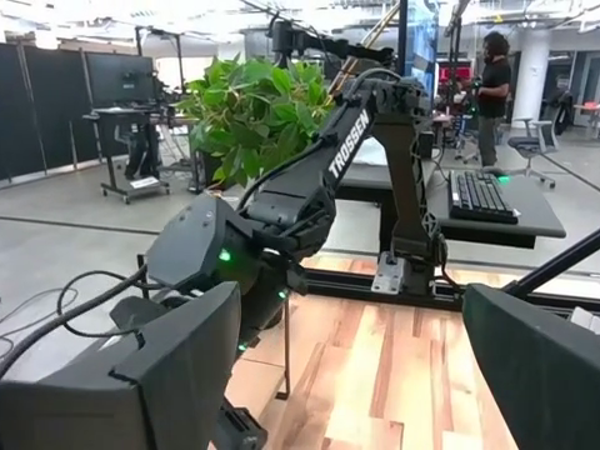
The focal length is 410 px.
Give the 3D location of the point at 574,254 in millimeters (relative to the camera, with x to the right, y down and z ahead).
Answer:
(436, 47, 620)

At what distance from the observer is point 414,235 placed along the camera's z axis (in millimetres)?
654

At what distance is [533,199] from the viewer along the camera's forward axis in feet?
3.68

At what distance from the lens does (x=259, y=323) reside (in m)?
0.34

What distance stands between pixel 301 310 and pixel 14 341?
82.40 inches

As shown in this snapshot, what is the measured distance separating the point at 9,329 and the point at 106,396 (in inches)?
108.43

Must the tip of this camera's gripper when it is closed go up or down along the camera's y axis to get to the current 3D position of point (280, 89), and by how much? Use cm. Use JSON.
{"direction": "up", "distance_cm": 19.4}

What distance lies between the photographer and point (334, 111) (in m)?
0.44

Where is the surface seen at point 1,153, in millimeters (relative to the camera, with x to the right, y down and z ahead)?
(-3415, -824, 4765)

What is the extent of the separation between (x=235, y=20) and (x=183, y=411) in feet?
17.46

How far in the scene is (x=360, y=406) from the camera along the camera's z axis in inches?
20.10

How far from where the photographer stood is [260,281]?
0.33 meters

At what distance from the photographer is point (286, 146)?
52.5 centimetres

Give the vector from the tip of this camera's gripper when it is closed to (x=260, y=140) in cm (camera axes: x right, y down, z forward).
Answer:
(-6.6, -13.0, 42.5)

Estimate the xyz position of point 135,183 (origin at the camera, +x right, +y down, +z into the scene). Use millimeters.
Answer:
(-1757, -448, 4419)

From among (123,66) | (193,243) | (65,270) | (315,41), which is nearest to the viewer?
(193,243)

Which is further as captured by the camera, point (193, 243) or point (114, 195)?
point (114, 195)

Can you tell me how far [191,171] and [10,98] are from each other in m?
2.16

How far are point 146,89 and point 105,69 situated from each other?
0.41 meters

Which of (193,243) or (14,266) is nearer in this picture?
(193,243)

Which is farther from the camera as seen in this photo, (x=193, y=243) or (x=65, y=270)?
(x=65, y=270)

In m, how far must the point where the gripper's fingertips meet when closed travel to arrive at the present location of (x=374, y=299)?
0.67

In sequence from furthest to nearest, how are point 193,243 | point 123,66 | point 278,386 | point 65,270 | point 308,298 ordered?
point 123,66, point 65,270, point 308,298, point 278,386, point 193,243

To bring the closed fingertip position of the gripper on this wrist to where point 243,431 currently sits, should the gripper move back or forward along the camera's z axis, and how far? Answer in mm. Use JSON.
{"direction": "forward", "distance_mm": 208}

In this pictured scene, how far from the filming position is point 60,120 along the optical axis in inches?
203.68

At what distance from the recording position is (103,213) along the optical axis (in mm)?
4044

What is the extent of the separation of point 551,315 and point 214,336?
2.77 inches
